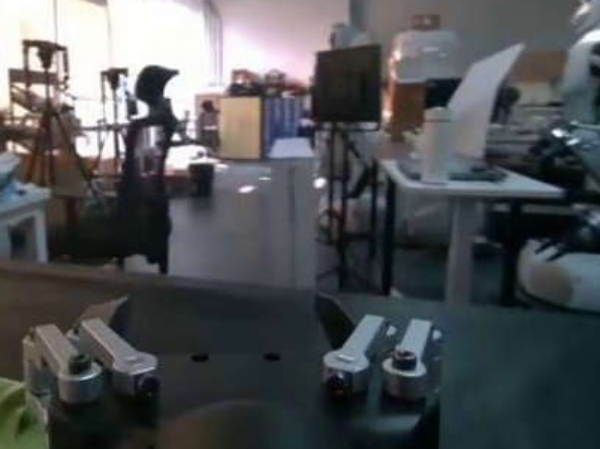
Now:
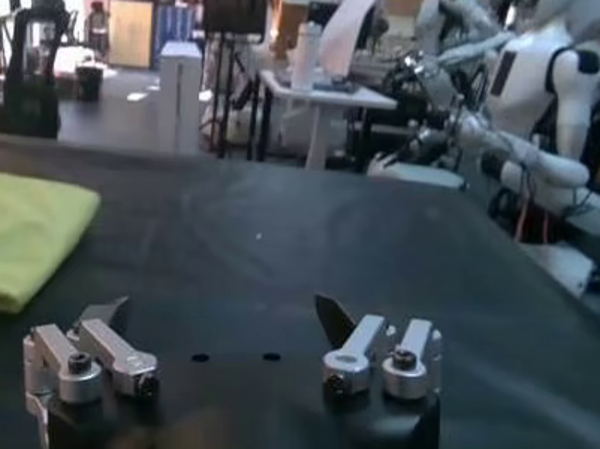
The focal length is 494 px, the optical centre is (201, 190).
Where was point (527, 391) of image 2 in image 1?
out of view
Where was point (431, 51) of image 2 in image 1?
[587, 119]
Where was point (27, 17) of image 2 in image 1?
[138, 126]
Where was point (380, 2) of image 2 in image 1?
[512, 71]
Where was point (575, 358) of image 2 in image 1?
out of view
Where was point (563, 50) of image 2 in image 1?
out of view
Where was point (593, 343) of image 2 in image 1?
out of view
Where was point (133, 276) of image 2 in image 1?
out of view
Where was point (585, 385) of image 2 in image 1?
out of view
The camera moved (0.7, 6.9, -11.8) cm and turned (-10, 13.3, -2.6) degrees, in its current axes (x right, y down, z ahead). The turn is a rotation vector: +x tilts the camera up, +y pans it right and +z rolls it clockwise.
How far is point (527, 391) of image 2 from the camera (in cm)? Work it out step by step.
Match in image 1: out of view, so can't triangulate
Depth by eye ≈ 31.9 cm
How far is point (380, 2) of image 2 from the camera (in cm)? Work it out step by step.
Match in image 1: (512, 71)
Lens distortion: small
Corrected for the turn = (512, 71) rotated by (10, -13.3, 2.6) degrees = (388, 5)
Disparity in x = 388 - 380 = 8 px, too small to triangulate
Depth by eye ≈ 229.5 cm
